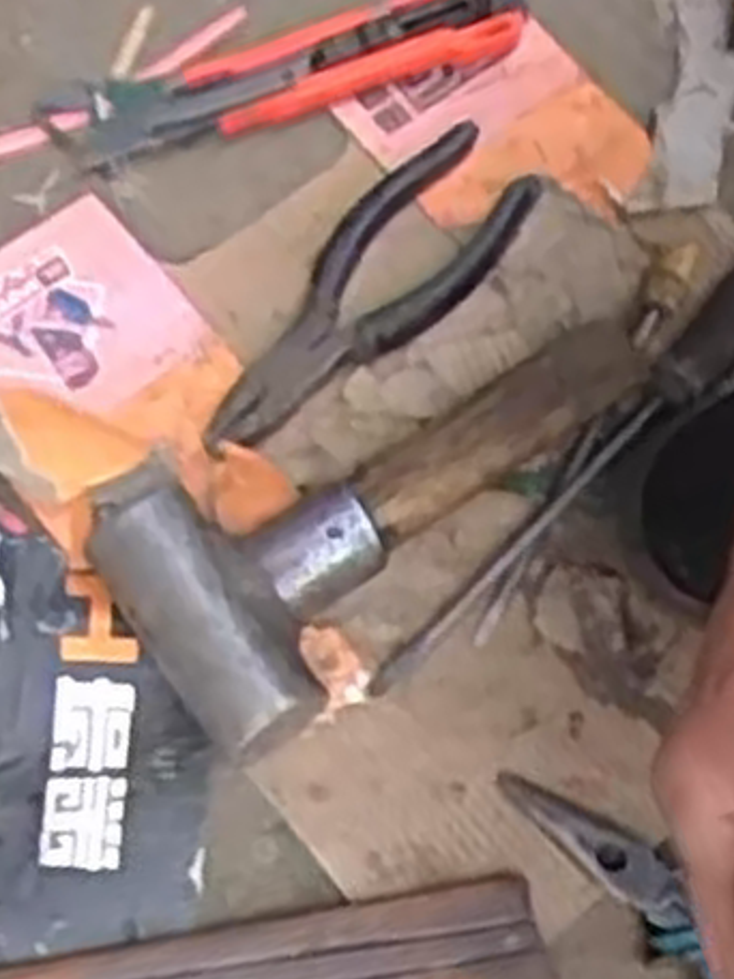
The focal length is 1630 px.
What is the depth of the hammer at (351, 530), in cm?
56.2
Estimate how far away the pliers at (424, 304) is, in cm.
60.0
